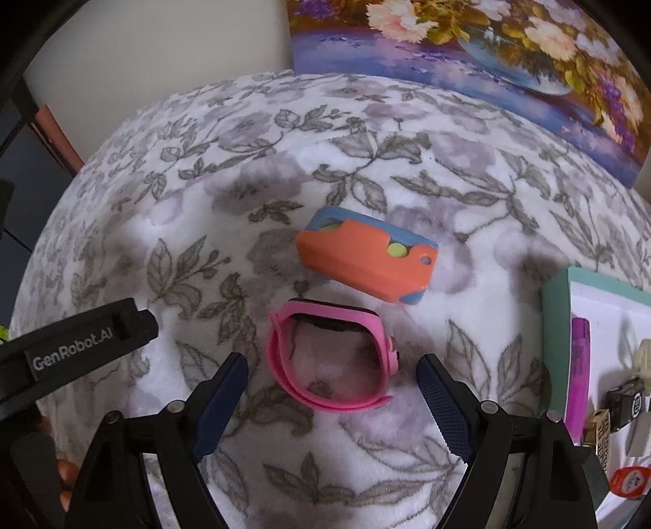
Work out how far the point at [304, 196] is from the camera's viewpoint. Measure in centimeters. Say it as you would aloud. sixteen centimetres
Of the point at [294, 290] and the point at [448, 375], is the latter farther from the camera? no
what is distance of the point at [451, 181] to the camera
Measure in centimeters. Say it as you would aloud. sixteen centimetres
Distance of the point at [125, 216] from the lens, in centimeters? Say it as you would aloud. nineteen centimetres
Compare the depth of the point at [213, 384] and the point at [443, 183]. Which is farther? the point at [443, 183]
